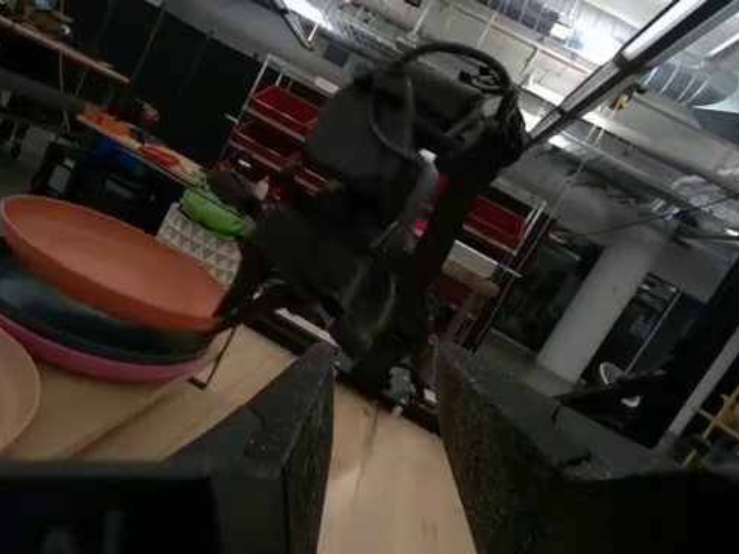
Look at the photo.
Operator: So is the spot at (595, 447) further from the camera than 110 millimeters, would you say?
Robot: no
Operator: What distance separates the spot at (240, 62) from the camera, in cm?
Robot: roughly 336.4 centimeters
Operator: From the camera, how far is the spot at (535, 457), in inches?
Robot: roughly 2.5 inches
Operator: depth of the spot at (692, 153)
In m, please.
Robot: roughly 3.658 meters
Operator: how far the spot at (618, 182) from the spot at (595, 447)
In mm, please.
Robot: roughly 4900 millimeters
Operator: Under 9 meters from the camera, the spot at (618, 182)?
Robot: yes
